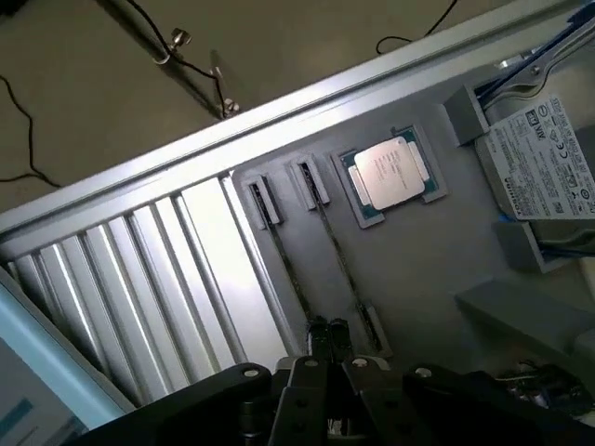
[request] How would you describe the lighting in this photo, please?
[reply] Uneven, with bright glare on metal
[request] Estimate the camera's range to the processor located at (386, 173).
[reply] Estimated at 9.6 inches.
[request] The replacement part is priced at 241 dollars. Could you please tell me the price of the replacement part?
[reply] The replacement part costs 241 dollars.
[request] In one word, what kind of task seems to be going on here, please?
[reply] Assembly
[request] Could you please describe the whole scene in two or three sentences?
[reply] A black gripper reaches in from the bottom of the view over a grey tray holding a square processor, two thin upright strips in slots and a drive with a white label. To the left is a ribbed silver metal surface, and a metal rail runs diagonally above the tray. Beyond the rail, some thin black cables lie on a plain surface.
